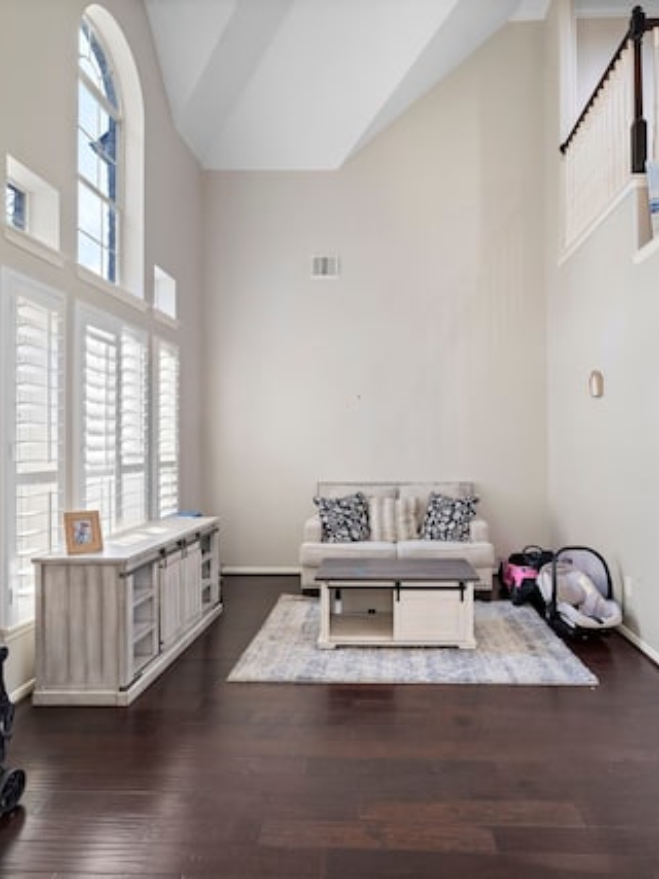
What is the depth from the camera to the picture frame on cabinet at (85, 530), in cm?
324.4
